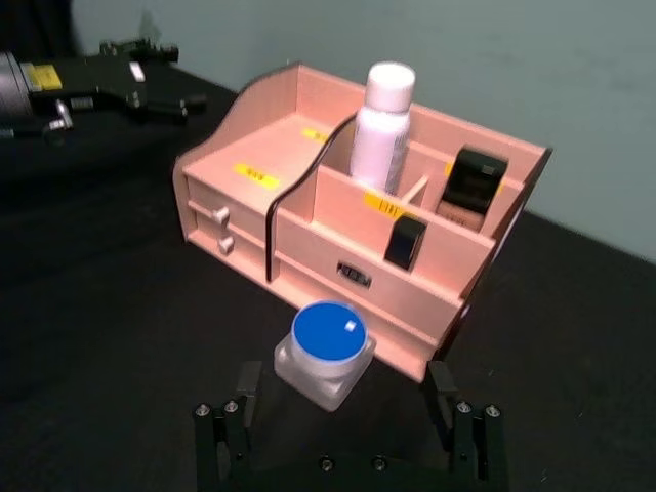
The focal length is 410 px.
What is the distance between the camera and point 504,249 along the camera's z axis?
0.456m

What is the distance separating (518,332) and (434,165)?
0.172 m

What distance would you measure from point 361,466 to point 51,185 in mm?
507

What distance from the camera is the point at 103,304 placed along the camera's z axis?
349mm

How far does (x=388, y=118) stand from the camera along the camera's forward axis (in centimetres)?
30.5

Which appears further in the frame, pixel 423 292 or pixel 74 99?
pixel 74 99

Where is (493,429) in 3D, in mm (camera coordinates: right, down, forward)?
(54, 59, 130)

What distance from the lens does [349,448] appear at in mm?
281

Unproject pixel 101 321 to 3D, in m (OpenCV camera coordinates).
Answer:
(-0.188, 0.063, 0.337)

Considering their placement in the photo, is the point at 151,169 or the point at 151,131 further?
the point at 151,131

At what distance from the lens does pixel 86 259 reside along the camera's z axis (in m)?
0.386

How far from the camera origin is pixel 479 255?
30.4 cm

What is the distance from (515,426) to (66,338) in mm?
358

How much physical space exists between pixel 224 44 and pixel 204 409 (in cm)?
68.2

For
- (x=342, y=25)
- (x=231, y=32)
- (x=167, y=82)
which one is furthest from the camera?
(x=167, y=82)

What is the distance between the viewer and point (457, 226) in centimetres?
33.1

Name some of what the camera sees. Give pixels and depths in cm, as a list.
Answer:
- blue-lidded jar (323, 354): 27.1 cm
- black-capped bottle (470, 185): 30.7 cm
- white bottle (381, 127): 30.6 cm
- tiered storage box (231, 154): 39.4 cm

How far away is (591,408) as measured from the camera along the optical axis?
320 mm
